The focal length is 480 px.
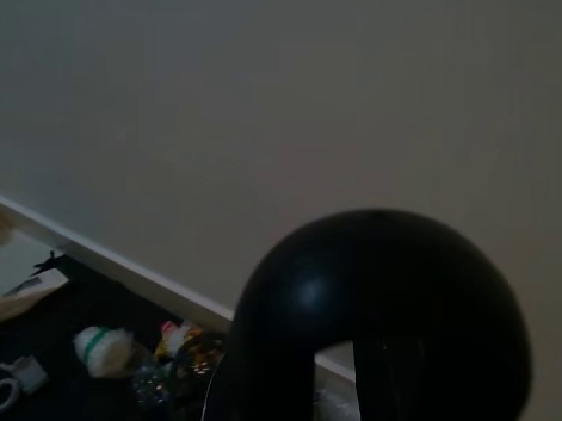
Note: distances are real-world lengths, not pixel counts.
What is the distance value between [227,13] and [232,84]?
60 millimetres

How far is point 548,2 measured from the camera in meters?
0.262

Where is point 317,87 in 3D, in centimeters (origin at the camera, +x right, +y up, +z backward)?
(2.8, 9.5, -37.0)

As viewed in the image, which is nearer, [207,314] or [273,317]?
[273,317]

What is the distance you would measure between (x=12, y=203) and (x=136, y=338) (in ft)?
1.226

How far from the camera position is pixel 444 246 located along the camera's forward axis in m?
0.104

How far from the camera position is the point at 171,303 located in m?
0.718

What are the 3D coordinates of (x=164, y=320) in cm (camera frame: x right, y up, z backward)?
(-17.7, -16.5, -72.4)

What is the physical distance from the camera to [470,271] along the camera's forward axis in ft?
0.346

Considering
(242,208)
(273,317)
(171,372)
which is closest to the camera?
(273,317)

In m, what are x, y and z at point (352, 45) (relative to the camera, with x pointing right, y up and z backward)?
(0.049, 0.115, -0.335)

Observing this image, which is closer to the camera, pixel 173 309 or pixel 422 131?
pixel 422 131

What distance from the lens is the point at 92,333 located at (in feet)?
2.181

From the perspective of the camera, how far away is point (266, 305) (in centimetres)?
9.1

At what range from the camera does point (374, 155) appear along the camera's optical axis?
0.382 metres

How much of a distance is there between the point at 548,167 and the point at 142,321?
1.940 feet

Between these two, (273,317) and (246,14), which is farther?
(246,14)

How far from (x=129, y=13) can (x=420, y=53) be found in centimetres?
26.2

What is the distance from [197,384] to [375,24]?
0.480 metres

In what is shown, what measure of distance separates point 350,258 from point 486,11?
0.248 metres

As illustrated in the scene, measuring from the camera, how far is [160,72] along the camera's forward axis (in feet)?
1.470

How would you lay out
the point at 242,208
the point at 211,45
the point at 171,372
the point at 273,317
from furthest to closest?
the point at 171,372 > the point at 242,208 > the point at 211,45 > the point at 273,317

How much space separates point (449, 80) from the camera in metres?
0.315
